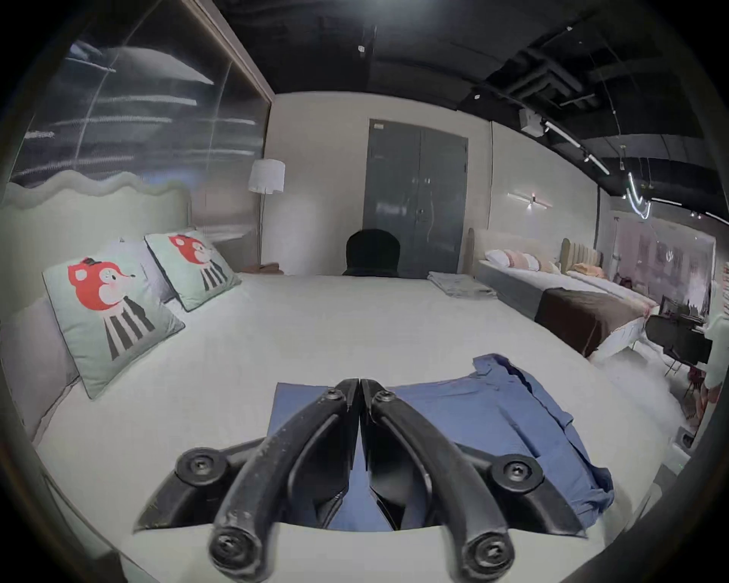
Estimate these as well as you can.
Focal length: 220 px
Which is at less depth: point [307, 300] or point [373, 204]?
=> Point [307, 300].
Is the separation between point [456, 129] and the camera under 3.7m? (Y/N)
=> Y.
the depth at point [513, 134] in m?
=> Approximately 2.35m.
